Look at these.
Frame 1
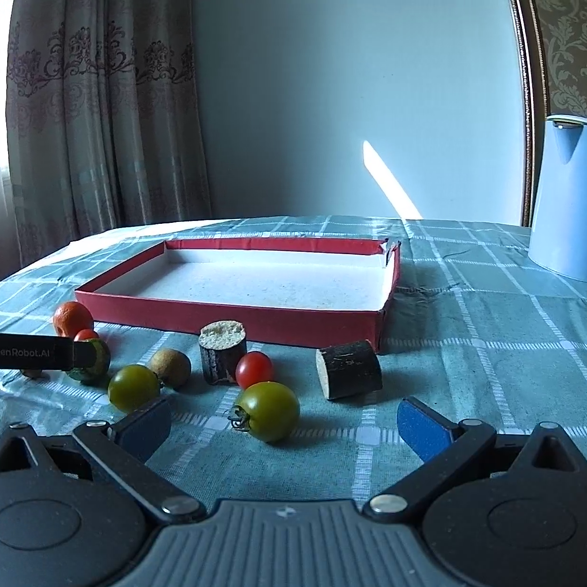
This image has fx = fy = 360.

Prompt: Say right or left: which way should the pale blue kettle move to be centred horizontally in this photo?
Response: Left

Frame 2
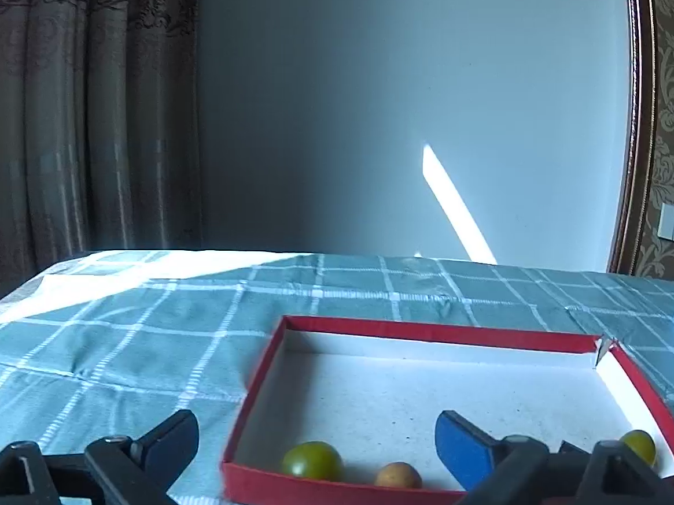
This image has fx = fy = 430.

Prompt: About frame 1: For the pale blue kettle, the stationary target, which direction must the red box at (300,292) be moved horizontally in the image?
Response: Right

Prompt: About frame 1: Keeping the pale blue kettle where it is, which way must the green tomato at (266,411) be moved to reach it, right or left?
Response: Right

